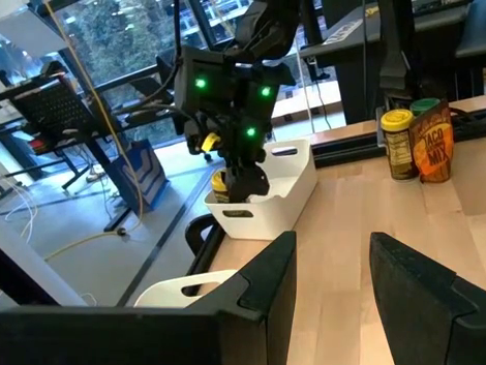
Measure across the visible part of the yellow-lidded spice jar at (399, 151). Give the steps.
Actual size: about 11.4 cm
Edge pixels: (396, 109), (402, 179)
Apparent size = sqrt((402 - 396)^2 + (179 - 109)^2) = 70 px
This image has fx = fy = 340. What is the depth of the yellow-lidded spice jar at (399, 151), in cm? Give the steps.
Depth = focal length * actual size / apparent size = 340 * 11.4 / 70 = 55.4 cm
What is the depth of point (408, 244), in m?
0.439
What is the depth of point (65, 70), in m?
1.943
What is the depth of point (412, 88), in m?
0.547
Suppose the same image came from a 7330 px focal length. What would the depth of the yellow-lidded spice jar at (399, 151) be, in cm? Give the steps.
Depth = focal length * actual size / apparent size = 7330 * 11.4 / 70 = 1193.7 cm
